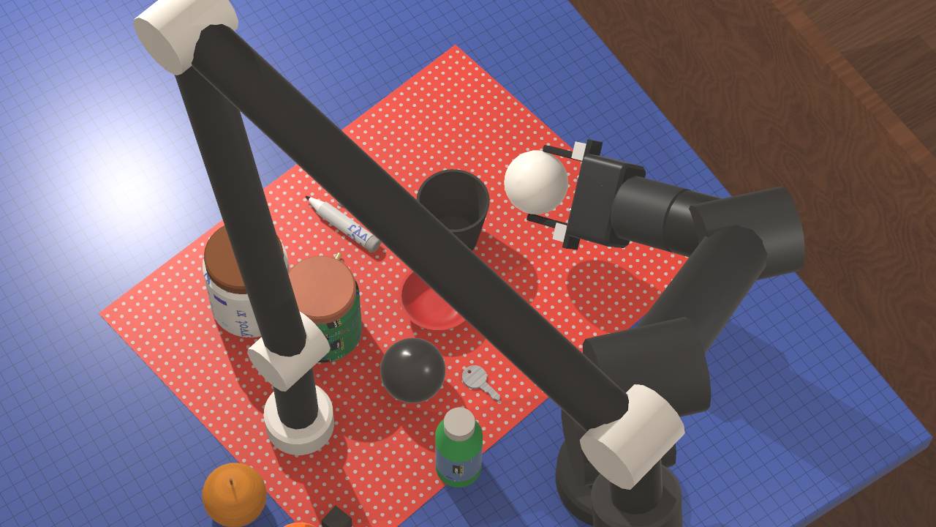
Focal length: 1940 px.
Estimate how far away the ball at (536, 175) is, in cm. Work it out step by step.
True span ≈ 6.4 cm
Opposite edges: (536, 151), (536, 214)
Span in the image = 214 − 151 = 63 px
Depth = focal length × true span ÷ span in the image = 1940 × 6.4 ÷ 63 = 197.1 cm
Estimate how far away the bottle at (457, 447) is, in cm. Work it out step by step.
True span ≈ 4.5 cm
Opposite edges: (435, 447), (482, 447)
Span in the image = 482 − 435 = 47 px
Depth = focal length × true span ÷ span in the image = 1940 × 4.5 ÷ 47 = 185.7 cm
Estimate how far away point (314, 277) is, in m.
1.948
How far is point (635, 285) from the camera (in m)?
2.060
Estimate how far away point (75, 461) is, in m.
1.956
